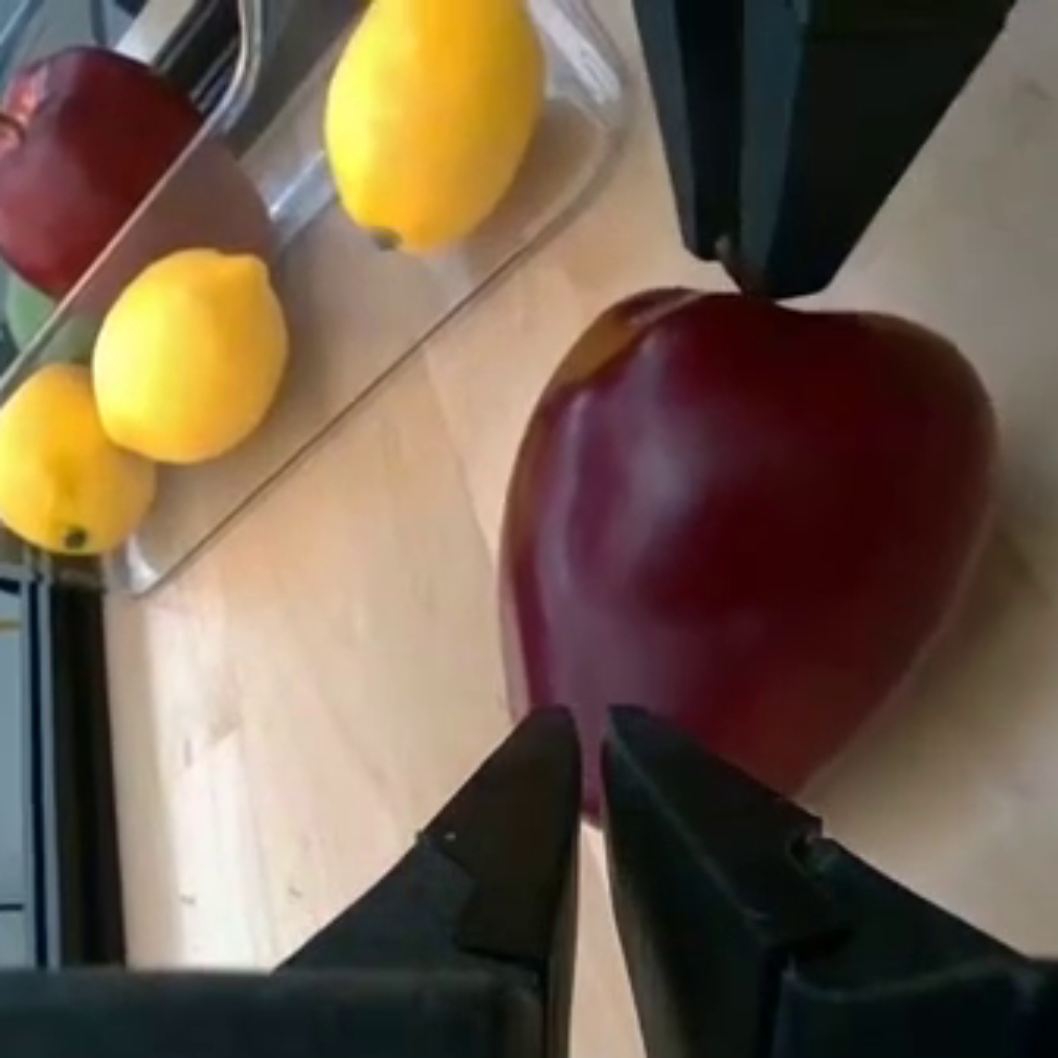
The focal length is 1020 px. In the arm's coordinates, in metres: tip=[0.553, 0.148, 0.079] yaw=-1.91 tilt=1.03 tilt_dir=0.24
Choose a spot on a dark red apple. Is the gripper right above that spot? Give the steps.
Dark red apple: at (751, 472)
Going straight down, the gripper lands at: (907, 850)
Gap right in the image ≈ 0.012 m, ignoring height (the point only appears left of the landing spot because of the viewpoint)
Gap up in the image ≈ 0.037 m
Image right, in the arm's axes = (cos(yaw), sin(yaw)) = (cos(-1.91), sin(-1.91)) = (-0.333, -0.943)
Image up, in the arm's axes = (-sin(yaw), cos(yaw)) = (0.943, -0.333)
Move = gap right × image right + gap up × image up = 0.012 × (-0.333, -0.943) + 0.037 × (0.943, -0.333) = (0.031, -0.024) m
Goal = tip + move = (0.553, 0.148) + (0.031, -0.024) = (0.584, 0.124) m
Distance to move = √(0.031² + (-0.024)²) = 0.039 m
Lined up (within 0.02 m)? 0.039 ≥ 0.02, so no
